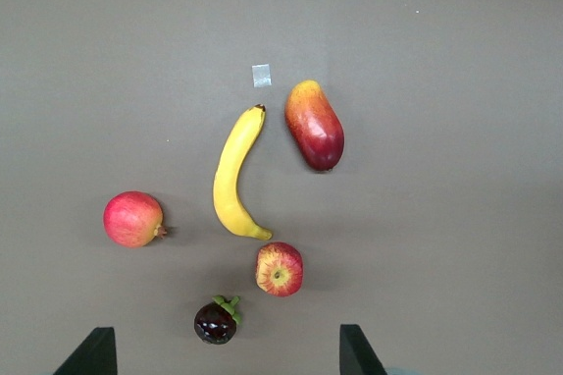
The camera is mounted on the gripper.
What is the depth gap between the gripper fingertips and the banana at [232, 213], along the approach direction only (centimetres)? The banana at [232, 213]: 36.4 cm.
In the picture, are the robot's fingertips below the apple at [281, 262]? Yes.
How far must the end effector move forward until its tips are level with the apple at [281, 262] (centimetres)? Around 33.4 cm to go.
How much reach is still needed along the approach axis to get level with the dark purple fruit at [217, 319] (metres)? Still 0.354 m.
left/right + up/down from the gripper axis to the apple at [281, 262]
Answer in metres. To center the apple at [281, 262] on the tool axis, the gripper moves 0.045 m right and 0.062 m down.
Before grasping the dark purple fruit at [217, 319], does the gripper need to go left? Yes
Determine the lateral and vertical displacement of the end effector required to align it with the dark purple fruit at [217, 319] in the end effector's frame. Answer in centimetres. Move the gripper 4.2 cm left and 14.9 cm down.
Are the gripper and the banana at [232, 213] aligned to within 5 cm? Yes
